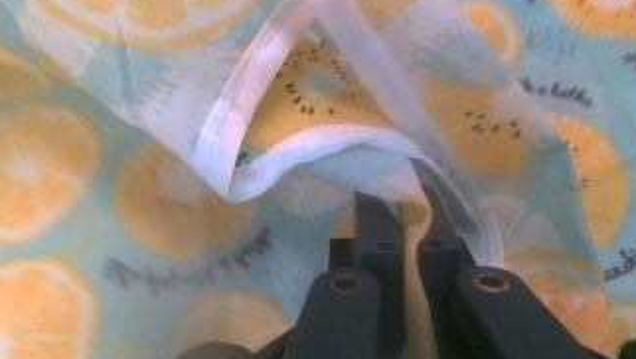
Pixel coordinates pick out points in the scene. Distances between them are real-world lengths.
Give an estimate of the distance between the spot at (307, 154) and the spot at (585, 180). 82mm
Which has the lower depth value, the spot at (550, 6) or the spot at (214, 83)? the spot at (214, 83)
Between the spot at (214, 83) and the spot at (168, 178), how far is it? 27mm
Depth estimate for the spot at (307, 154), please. 101mm
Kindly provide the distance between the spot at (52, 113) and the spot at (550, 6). 168mm
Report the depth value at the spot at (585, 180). 118mm
